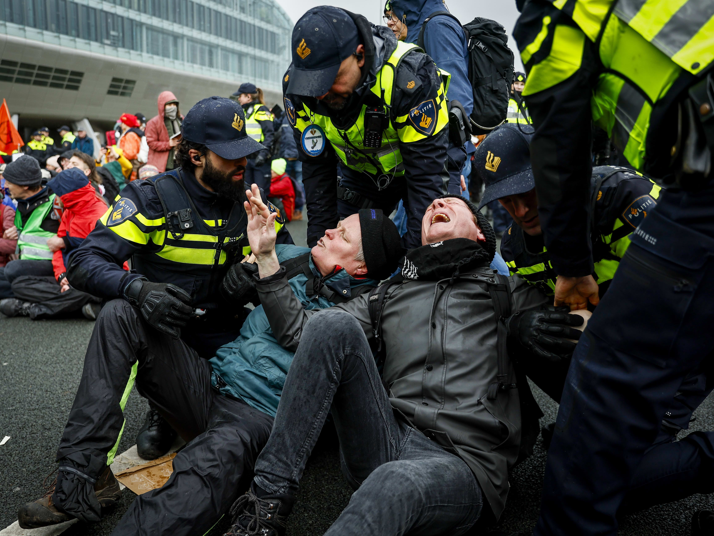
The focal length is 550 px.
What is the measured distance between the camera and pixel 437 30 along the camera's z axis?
358 centimetres

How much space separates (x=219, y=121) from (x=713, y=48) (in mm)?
2203

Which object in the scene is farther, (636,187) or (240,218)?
(240,218)

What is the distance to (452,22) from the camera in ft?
11.8

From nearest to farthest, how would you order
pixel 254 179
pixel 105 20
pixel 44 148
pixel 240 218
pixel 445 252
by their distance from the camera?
pixel 445 252, pixel 240 218, pixel 254 179, pixel 44 148, pixel 105 20

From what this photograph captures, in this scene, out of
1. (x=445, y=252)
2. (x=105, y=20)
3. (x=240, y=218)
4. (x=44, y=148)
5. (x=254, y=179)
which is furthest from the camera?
(x=105, y=20)

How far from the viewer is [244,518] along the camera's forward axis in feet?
5.41

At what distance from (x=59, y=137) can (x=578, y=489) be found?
34.3m

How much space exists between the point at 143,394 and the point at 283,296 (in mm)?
719

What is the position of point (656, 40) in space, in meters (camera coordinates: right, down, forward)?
(0.63, -0.48, 1.18)

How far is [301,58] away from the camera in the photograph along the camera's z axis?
2.53 meters

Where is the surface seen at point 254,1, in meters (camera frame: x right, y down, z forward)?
(-8.51, -22.08, 45.63)

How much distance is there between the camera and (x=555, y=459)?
1.43 metres

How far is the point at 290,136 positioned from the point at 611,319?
321 inches

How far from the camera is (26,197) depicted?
5.20 m

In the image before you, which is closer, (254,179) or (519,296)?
(519,296)

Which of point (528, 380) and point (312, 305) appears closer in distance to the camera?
point (312, 305)

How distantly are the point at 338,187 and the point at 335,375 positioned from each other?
6.01ft

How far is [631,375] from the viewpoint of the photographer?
128 cm

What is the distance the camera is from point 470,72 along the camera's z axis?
388 centimetres

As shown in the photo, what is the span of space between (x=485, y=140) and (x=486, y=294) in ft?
2.05

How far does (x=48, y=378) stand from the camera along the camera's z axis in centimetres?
355

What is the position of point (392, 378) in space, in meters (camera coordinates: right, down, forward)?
(0.14, 0.42, 2.12)
